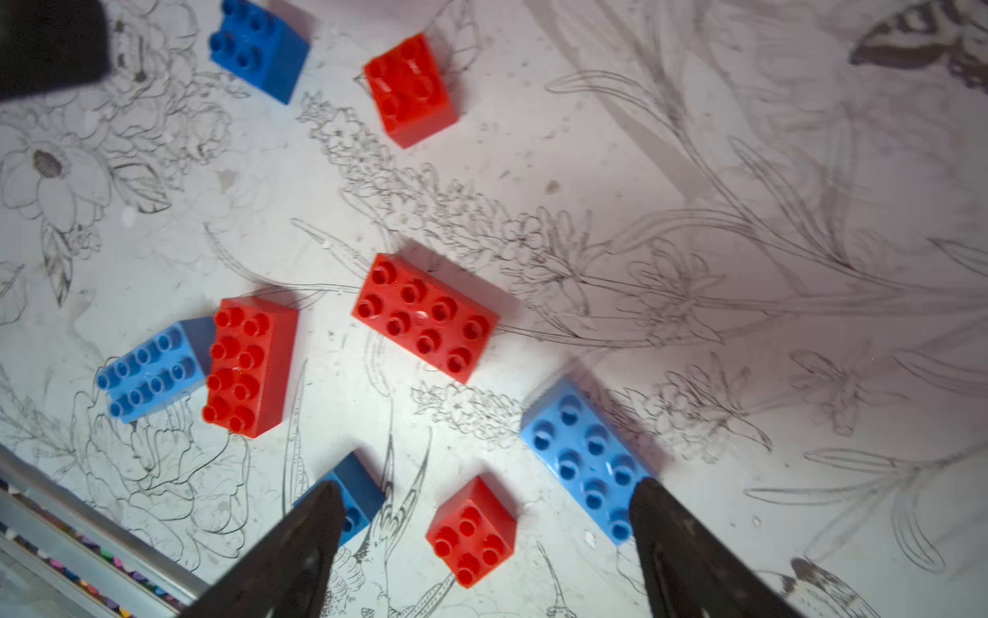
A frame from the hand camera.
From the camera's viewpoint, should the long blue brick at (588, 460) be moved right or left to close the sideways gap to the small blue brick at (356, 490)?

left

Leave the leftmost of the two items and take the other. Which one gets taken, the long blue brick at (588, 460) or the small blue brick at (356, 490)?

the long blue brick

